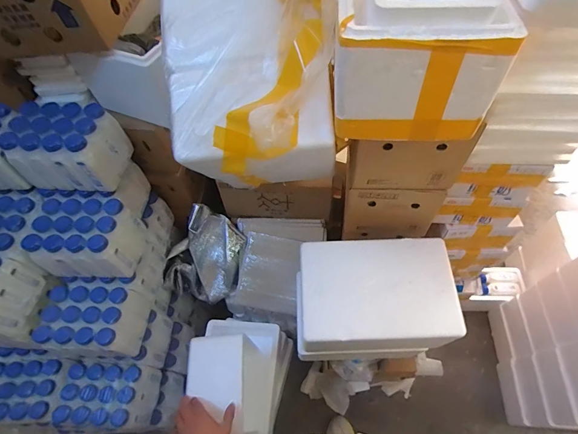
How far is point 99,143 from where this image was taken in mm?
771

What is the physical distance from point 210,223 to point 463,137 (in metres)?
0.795

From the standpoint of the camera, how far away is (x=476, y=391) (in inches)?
51.76

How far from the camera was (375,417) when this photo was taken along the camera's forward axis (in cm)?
130.0

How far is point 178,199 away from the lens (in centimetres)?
109.9

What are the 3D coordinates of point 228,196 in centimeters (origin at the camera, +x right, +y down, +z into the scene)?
(-18.7, -6.5, 107.2)

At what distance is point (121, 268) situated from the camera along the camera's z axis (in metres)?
0.841

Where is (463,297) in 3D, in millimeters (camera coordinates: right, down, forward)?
(589, 271, 1110)

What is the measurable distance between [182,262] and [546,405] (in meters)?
1.278

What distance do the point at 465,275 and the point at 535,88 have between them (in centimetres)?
68.8

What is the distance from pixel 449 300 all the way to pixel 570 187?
157.5 centimetres

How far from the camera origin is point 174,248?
1086 millimetres

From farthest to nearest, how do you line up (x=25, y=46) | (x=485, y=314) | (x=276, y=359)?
1. (x=485, y=314)
2. (x=276, y=359)
3. (x=25, y=46)

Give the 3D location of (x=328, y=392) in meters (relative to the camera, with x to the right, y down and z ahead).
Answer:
(0.160, 0.700, 1.345)

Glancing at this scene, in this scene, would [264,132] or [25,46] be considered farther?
[25,46]

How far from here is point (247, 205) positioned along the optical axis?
1.087 meters

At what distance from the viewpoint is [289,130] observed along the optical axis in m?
0.494

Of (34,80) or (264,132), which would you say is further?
(34,80)

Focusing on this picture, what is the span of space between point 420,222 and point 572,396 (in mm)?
759

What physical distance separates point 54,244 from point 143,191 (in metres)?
0.251

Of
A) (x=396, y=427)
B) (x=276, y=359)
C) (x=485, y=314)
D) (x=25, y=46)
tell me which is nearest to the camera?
(x=25, y=46)

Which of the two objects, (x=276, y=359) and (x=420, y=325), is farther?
(x=276, y=359)

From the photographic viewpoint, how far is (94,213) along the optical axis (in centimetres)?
81.6
